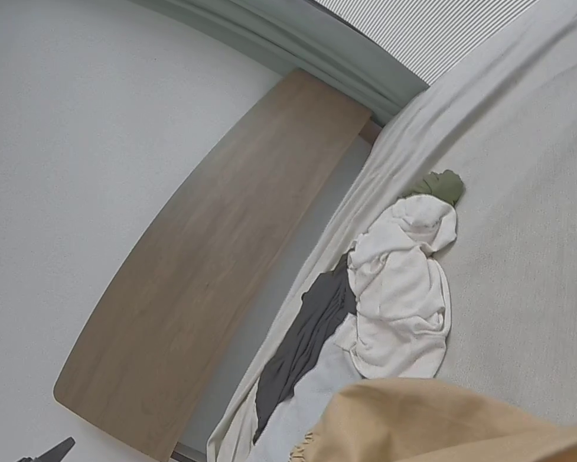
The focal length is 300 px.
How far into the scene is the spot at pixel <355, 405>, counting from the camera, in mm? Approximately 151 mm.
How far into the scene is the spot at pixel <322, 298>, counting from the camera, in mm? Approximately 507 mm.
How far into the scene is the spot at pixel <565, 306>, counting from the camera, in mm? Approximately 142 mm.
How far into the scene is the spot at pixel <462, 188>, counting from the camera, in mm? Approximately 369 mm.
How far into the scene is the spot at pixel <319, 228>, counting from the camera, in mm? Approximately 1117 mm.
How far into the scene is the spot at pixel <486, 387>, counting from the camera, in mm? Approximately 161 mm.
